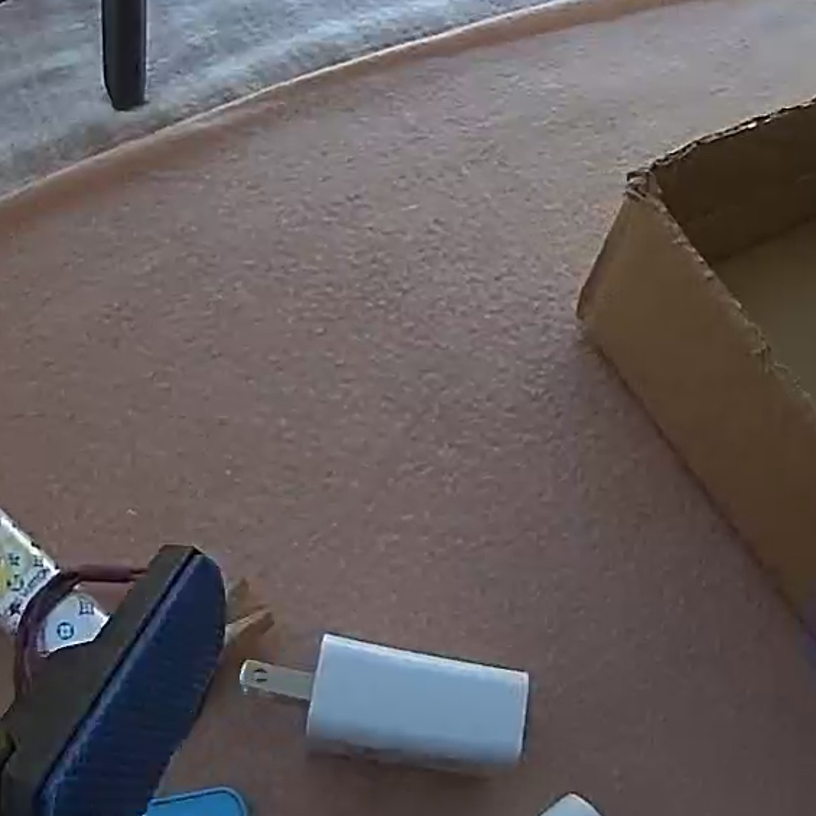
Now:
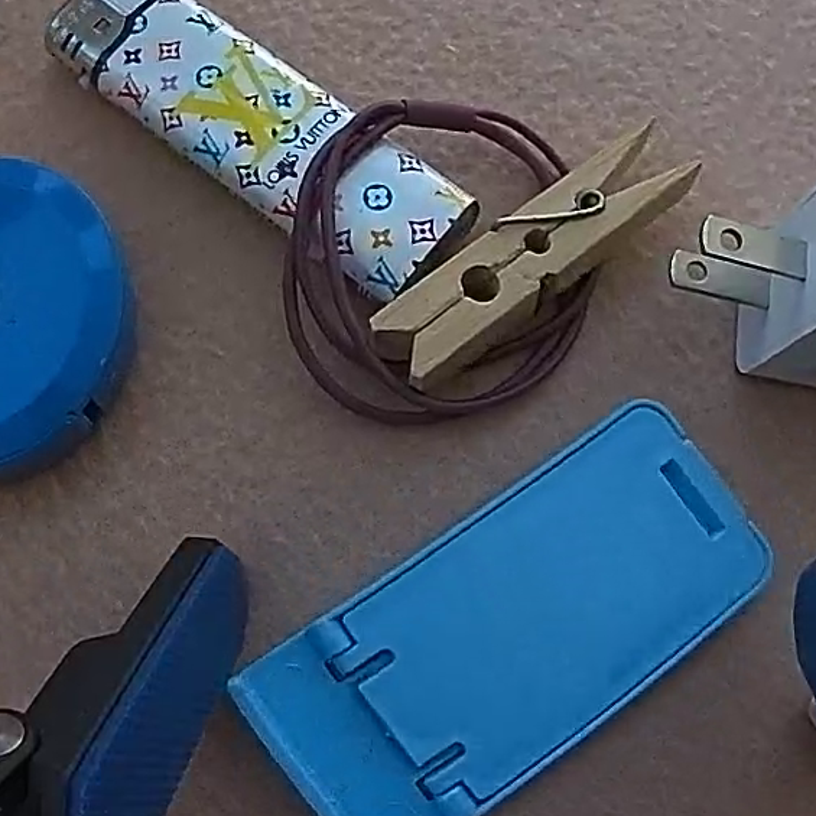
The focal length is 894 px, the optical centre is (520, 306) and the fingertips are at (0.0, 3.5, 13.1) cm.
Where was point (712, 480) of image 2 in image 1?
out of view
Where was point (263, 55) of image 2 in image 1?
[7, 525]
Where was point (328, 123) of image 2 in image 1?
[40, 578]
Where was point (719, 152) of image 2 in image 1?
[314, 587]
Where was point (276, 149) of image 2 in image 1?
[9, 594]
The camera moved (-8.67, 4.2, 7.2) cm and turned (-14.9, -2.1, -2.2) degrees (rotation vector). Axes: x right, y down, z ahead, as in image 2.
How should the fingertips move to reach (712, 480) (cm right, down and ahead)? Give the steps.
Same point in image 1: out of view, so can't triangulate
Depth ≈ 13.9 cm
Right of the camera = (x − centre x) × depth / focal length = (712 − 520) × 13.9 / 894 = 3.0 cm
Down from the camera = (y − centre y) × depth / focal length = (480 − 306) × 13.9 / 894 = 2.7 cm
Offset = (right, down, depth) − fingertips = (3.0, 2.7, 13.9) − (0.0, 3.5, 13.1) = (3.0, -0.8, 0.8) cm
Would the fingertips close on that exact spot? maybe
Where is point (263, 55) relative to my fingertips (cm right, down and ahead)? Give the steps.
Same point in image 1: (7, 525)
Lens distortion: too large to triangulate
Depth ≈ 14.7 cm
Right of the camera ≈ -4.5 cm
Down from the camera ≈ -4.4 cm
Offset = (right, down, depth) − fingertips = (-4.5, -4.4, 14.7) − (0.0, 3.5, 13.1) = (-4.5, -7.9, 1.6) cm
Would the fingertips close on that exact spot? no
